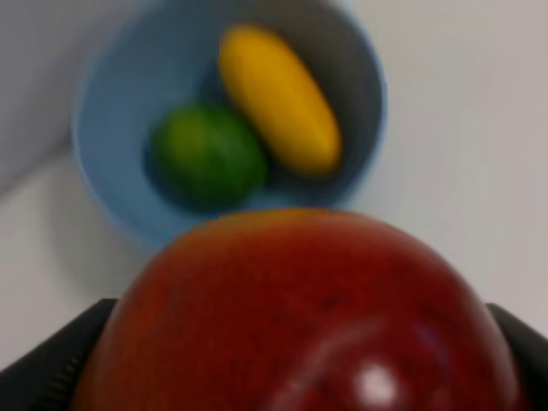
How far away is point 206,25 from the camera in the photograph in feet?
1.263

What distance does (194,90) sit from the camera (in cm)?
40.6

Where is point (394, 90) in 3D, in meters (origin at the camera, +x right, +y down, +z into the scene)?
(0.091, -0.094, 0.413)

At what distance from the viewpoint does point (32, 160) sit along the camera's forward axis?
41.2 cm

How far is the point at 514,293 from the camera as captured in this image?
1.113 ft

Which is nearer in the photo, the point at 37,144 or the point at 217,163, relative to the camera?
the point at 217,163

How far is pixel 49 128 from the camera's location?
41.0cm

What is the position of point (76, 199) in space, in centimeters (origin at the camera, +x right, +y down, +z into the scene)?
(-15.1, -0.7, 39.0)

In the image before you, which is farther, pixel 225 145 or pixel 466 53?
pixel 466 53

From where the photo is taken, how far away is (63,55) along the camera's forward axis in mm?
385

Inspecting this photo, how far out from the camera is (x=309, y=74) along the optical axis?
38.7 cm

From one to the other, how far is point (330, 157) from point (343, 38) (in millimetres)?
83

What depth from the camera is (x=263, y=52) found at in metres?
0.365

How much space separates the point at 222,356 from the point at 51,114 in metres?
0.390

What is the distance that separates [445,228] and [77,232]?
10.34 inches

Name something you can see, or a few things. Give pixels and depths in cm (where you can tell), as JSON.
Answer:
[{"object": "bowl", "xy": [112, 183], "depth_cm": 35.2}, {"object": "lime", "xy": [208, 154], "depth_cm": 34.5}, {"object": "red fruit", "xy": [295, 312]}]

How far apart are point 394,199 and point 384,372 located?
319 millimetres
